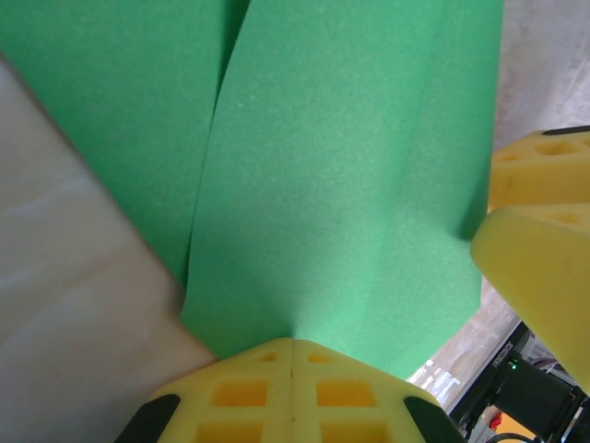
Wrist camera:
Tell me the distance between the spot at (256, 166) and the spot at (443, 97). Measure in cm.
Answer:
Best guess: 5.0 centimetres.
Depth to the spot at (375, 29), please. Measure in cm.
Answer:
Maybe 6.4 centimetres.
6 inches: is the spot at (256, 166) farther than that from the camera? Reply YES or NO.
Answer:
NO.
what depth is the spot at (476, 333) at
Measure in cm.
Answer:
Approximately 26.7 centimetres.
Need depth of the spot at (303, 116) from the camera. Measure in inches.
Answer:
Depth: 2.5 inches.
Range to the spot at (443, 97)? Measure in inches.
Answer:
The depth is 3.3 inches.
